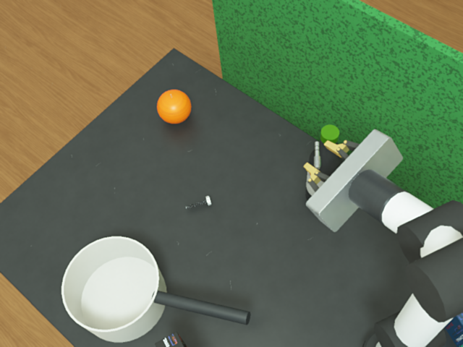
3D dist the spot at <47, 179> to the pot seen at <125, 291>:
32 cm.
the spot at <47, 179>/the spot at <52, 339> farther from lens:
The spot at <52, 339>.
est. distance the spot at <91, 314> to the spot at <52, 339>:
93 cm.
depth at the pot seen at <125, 291>:
104 cm.
the spot at <438, 193> distance to camera:
130 cm.
